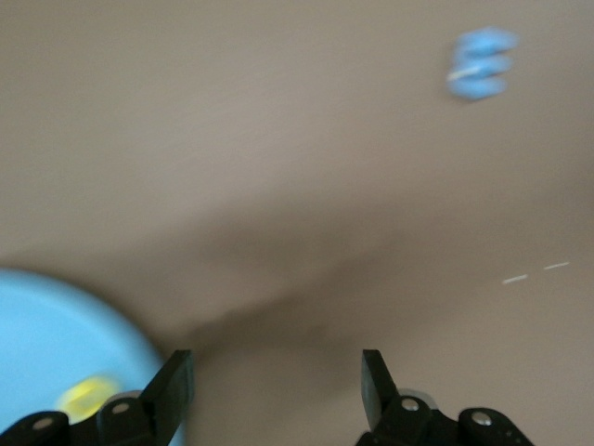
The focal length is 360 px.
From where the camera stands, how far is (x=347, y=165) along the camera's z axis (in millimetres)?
223

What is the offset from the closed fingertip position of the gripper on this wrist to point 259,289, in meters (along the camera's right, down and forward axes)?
(-0.015, -0.023, 0.061)

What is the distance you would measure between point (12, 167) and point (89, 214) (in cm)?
4.7

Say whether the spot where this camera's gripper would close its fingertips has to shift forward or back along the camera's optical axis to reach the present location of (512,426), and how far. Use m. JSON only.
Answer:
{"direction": "back", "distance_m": 0.066}

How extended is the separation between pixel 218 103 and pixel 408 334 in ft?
0.63

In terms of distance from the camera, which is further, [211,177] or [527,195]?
[527,195]

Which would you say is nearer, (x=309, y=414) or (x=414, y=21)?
(x=414, y=21)

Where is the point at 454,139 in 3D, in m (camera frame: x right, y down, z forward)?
(0.099, -0.056, 0.230)

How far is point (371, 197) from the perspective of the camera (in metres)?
0.23

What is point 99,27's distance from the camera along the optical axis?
0.643 feet

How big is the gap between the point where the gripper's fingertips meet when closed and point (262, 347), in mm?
69

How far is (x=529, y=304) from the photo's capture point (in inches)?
9.90

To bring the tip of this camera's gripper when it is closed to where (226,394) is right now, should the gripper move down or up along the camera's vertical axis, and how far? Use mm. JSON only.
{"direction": "down", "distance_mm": 45}

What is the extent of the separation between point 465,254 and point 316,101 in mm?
140

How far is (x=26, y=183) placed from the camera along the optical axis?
200 mm

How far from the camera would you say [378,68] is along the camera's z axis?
218mm

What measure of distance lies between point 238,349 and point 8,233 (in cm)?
14.8

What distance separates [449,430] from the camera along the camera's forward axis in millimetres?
104

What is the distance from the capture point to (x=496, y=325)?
0.25m

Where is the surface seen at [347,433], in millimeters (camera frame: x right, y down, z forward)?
(33, 141, 244)

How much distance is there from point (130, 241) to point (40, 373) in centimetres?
9.1

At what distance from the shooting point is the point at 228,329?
8.87 inches

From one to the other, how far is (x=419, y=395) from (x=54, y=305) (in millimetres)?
235

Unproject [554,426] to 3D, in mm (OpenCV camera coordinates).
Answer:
(190, 149, 266)

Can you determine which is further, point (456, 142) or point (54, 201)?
point (456, 142)
